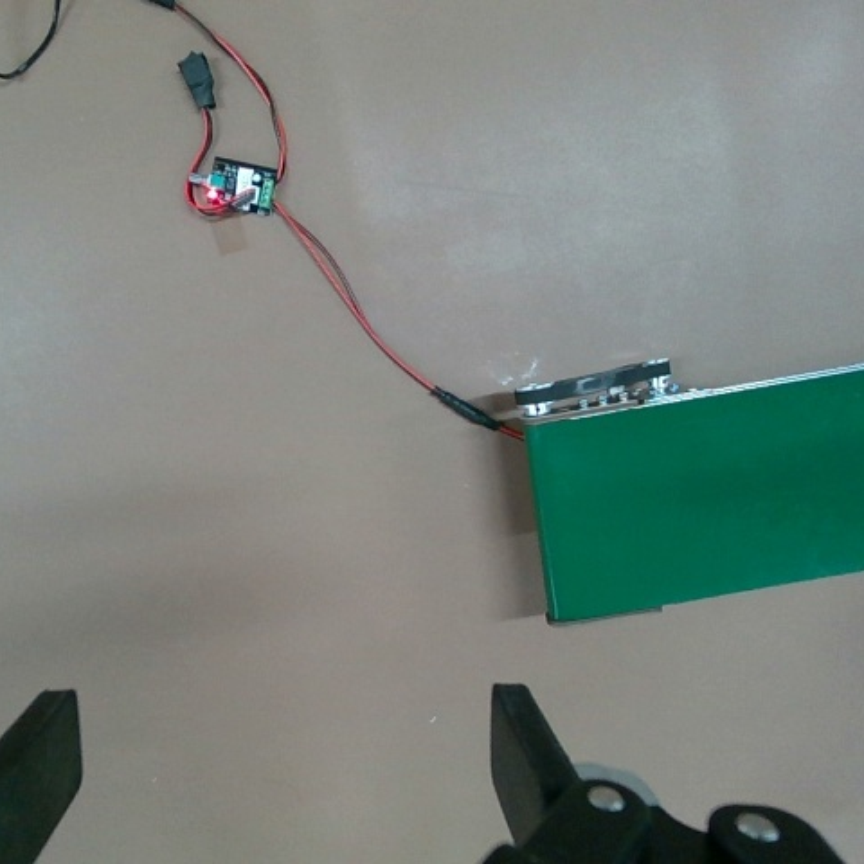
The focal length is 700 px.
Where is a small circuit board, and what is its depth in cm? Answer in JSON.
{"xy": [245, 184], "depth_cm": 52.5}
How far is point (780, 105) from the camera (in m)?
0.523
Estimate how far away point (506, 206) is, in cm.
53.6
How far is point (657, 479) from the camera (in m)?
0.494
